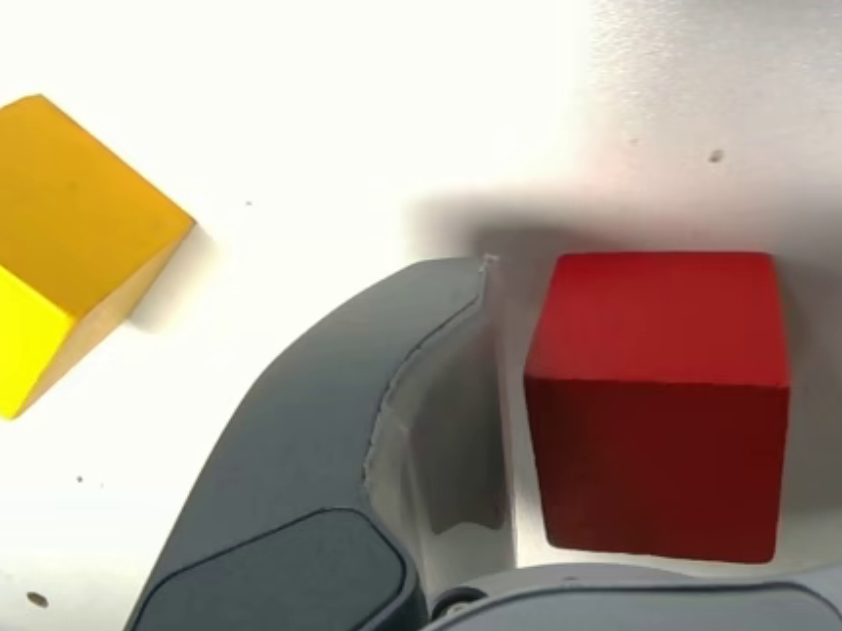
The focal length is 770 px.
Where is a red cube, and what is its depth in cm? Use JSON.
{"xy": [661, 403], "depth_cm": 11.6}
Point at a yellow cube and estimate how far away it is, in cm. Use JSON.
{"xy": [16, 247], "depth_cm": 13.4}
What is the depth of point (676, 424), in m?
0.117
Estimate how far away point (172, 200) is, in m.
0.163
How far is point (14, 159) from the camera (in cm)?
14.3
